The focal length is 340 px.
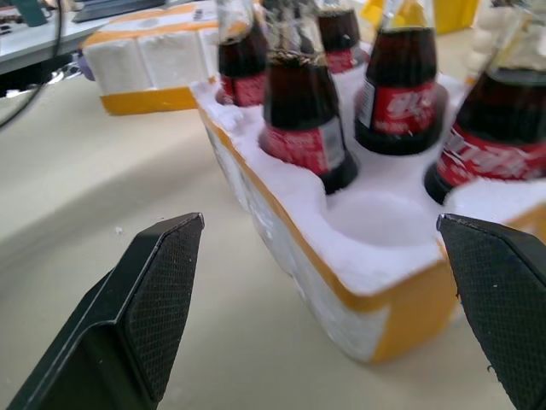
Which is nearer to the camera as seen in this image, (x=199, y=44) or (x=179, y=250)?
(x=179, y=250)

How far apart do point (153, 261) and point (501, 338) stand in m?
0.07

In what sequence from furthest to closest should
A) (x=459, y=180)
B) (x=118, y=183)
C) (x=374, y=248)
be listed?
(x=118, y=183) > (x=459, y=180) > (x=374, y=248)

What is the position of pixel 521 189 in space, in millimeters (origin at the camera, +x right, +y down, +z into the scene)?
(117, -7, 155)

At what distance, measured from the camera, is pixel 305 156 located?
20.6 cm

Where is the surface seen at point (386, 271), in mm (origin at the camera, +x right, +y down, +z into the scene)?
(47, 26, 133)

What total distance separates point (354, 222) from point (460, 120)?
0.08 m

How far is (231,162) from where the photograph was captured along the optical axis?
26.1 centimetres

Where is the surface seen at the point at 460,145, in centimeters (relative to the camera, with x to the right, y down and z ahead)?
(9.9, -3.1, 17.4)

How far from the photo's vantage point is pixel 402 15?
0.645ft

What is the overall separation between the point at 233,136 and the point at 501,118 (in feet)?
0.50

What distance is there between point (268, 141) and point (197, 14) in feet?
1.23

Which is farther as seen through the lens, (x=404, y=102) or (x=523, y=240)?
(x=404, y=102)

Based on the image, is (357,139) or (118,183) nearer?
(357,139)

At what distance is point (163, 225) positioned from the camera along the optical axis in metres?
0.09

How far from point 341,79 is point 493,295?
234mm

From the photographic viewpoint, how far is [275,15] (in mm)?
173

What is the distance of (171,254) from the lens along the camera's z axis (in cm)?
7.8

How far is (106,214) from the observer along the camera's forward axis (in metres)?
0.35

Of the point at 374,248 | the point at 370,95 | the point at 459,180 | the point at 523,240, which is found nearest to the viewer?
the point at 523,240

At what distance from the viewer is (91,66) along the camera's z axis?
1.467ft

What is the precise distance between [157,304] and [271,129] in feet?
0.51

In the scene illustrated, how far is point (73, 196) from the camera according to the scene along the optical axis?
37.8 cm
